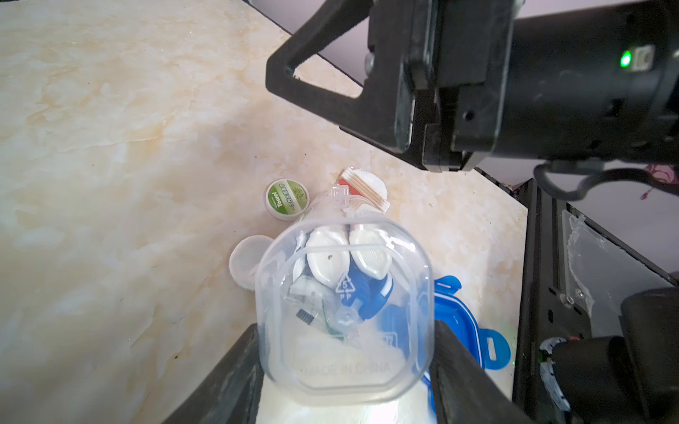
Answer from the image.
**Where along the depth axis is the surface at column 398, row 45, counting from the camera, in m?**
The camera is 0.079 meters from the surface at column 398, row 45.

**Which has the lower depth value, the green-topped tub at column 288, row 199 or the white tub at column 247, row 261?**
The white tub is nearer.

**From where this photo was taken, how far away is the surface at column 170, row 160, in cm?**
That's 24.4 centimeters.

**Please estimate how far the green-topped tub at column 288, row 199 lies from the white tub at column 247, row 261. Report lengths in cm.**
Roughly 7.7 centimeters.

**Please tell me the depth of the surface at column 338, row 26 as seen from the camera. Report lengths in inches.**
Approximately 3.9 inches.

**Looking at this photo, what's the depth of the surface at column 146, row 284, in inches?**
7.2 inches from the camera.

